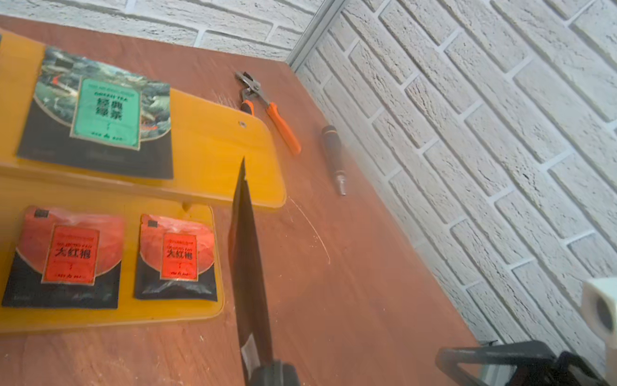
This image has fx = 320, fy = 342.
What's the camera depth reading for the surface at x=491, y=284?
=> 65.8 cm
how about the surface at x=378, y=50, is it farther than 140 cm from the camera
=> no
Checking: how far is the surface at x=370, y=384 from my camera right now?
=> 40.9 cm
From the camera, how far is the surface at x=252, y=152?
=> 27.2 cm
Tell me whether the surface at x=213, y=169 is closer to the camera than the surface at x=299, y=295.
=> yes
In this picture, how far from the camera is the surface at x=102, y=64?
=> 21.3 cm
